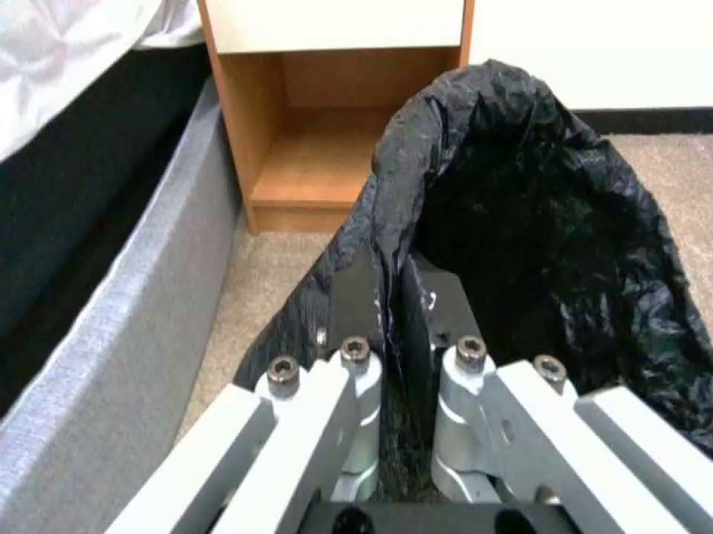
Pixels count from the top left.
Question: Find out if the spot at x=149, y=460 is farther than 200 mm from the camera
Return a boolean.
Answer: true

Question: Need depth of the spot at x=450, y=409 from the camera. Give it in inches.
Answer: 3.6 in

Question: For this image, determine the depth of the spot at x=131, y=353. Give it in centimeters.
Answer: 41.1 cm

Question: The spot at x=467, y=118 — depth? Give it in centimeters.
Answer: 16.7 cm

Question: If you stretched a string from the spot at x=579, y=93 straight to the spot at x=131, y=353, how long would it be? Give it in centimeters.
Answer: 97.0 cm

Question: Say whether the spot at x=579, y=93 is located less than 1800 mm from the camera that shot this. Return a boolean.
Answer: true

